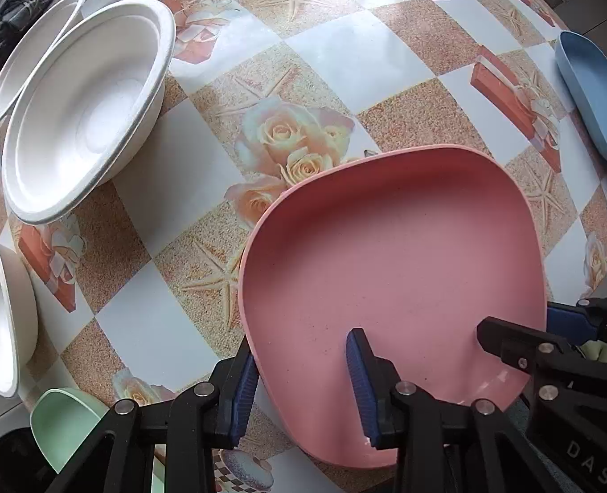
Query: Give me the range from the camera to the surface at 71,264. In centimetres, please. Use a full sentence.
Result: From the lens, the surface at 71,264 is about 12.6 centimetres away.
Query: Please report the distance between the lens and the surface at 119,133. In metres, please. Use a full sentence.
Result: In camera coordinates, the surface at 119,133 has a depth of 0.079 metres.
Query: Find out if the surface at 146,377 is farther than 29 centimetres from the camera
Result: nope
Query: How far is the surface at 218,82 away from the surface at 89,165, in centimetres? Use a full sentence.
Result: Going straight from the surface at 218,82 to the surface at 89,165 covers 9.0 centimetres.
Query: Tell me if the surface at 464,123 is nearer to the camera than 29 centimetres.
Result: yep
